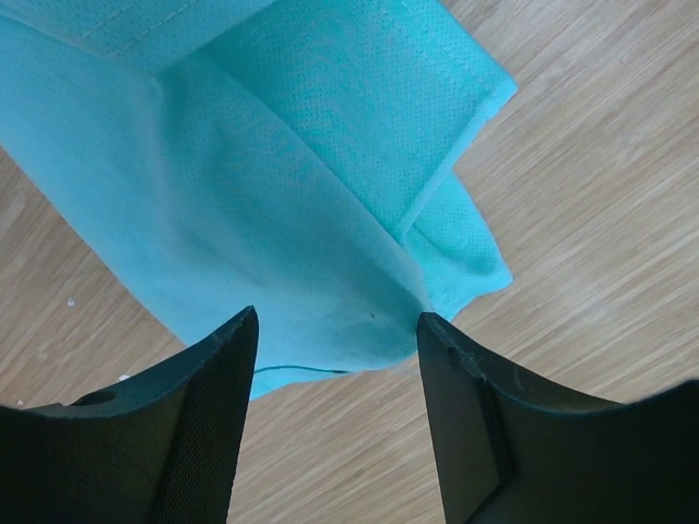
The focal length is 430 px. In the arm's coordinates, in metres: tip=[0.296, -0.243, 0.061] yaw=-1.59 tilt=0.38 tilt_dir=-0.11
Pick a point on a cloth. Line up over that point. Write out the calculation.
Cloth: at (253, 152)
Spot straight below the gripper: (339, 290)
Gap right in the image ~ -0.028 m
Gap up in the image ~ 0.052 m
Image right, in the arm's axes = (cos(yaw), sin(yaw)) = (cos(-1.59), sin(-1.59)) = (-0.019, -1.000)
Image up, in the arm's axes = (-sin(yaw), cos(yaw)) = (1.000, -0.019)
Move = gap right * image right + gap up * image up = -0.028 * (-0.019, -1.000) + 0.052 * (1.000, -0.019) = (0.053, 0.027) m
New position = tip + move = (0.296, -0.243) + (0.053, 0.027) = (0.349, -0.216) m
Length of the move = sqrt(0.053**2 + 0.027**2) = 0.059 m
Already lined up (within 0.02 m)? 0.059 >= 0.02, so no
